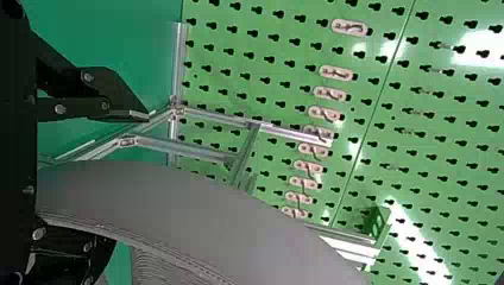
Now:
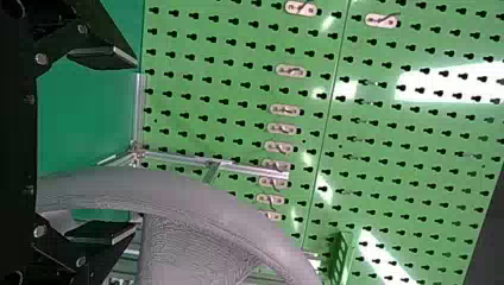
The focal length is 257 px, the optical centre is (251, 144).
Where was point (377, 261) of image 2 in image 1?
[412, 239]
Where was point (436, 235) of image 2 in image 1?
[485, 222]
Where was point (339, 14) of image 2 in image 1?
out of view
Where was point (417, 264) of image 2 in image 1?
[456, 247]
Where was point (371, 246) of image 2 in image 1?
[408, 224]
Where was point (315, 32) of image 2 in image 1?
out of view
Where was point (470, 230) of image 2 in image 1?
out of view
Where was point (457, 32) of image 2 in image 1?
out of view
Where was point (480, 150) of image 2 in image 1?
out of view
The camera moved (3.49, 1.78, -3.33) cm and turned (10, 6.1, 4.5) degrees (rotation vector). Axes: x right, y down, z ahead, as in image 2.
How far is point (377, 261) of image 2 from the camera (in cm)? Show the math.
In image 1: (412, 239)
Lens distortion: small
Without the rotation = (412, 239) rotated by (-10, -6.1, -4.5) degrees = (395, 273)
Shift in x = 395 - 377 = 18 px
Pixels from centre = 395 - 251 = 144 px
Depth = (focal length * move right - pixels from centre * move ahead) / shift = (257 * 3.49 - 144 * (-3.33)) / 18 = (896.93 - (-479.52)) / 18 = 1376.45 / 18 = 76.5 cm
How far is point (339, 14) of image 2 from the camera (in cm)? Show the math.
In image 1: out of view, so can't triangulate
Estimated depth ~ 63.4 cm
